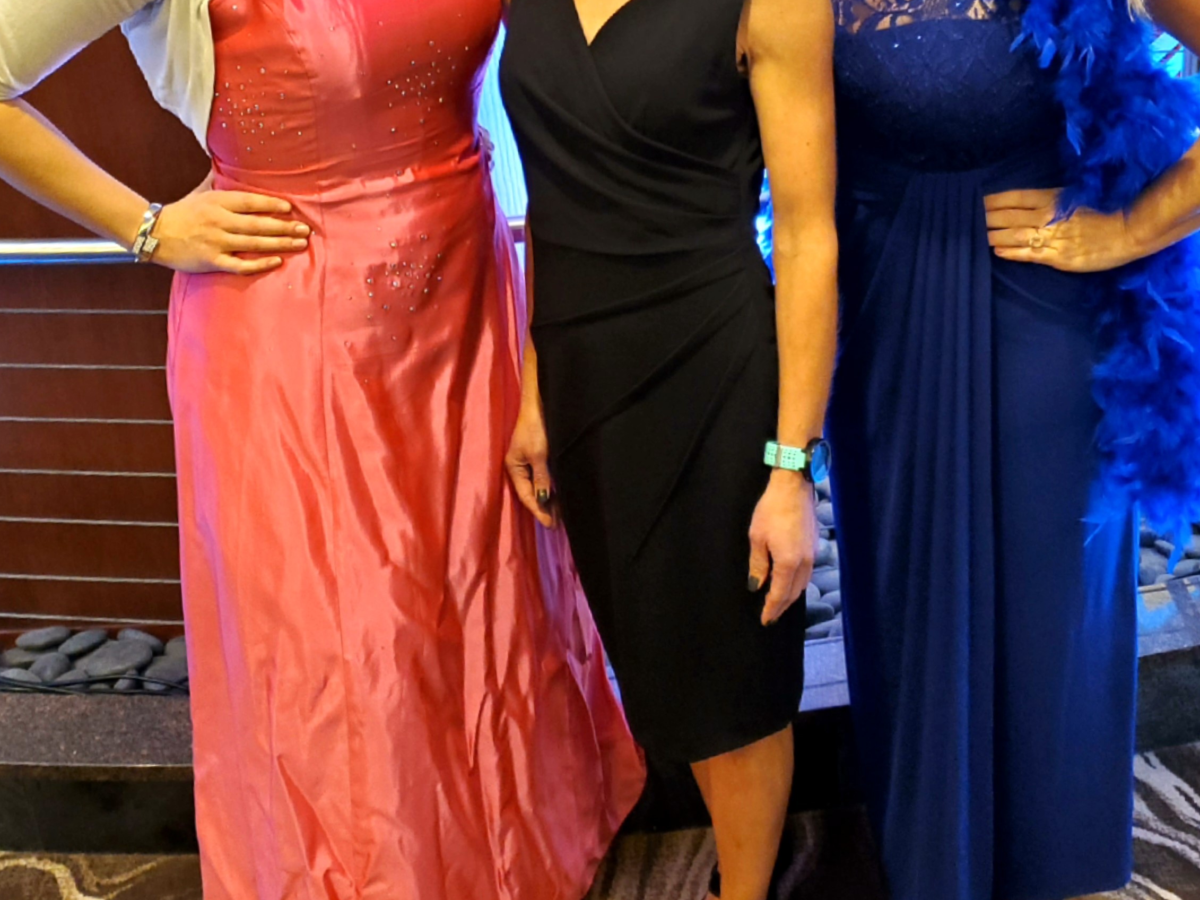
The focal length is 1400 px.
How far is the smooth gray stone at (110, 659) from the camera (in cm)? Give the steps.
Opposite edges: (77, 667), (154, 646)
True span ≈ 14.4 cm
Span in the image = √((154 − 77)² + (667 − 646)²) = 80 px
Depth = focal length × true span / span in the image = 1400 × 14.4 / 80 = 252.0 cm
